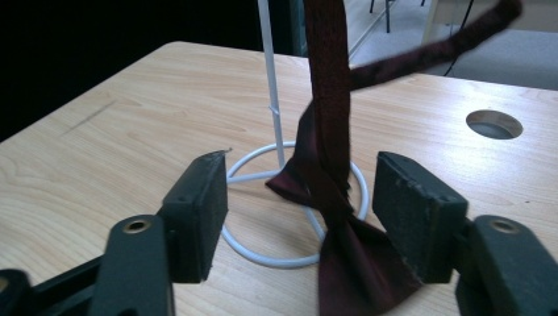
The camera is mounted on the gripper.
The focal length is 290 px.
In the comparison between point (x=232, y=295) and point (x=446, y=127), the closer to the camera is point (x=232, y=295).
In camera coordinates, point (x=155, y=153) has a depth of 33 centimeters.
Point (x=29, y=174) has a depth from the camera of 33 centimeters.
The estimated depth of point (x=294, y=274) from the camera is 21 centimeters.
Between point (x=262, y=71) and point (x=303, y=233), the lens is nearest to point (x=303, y=233).
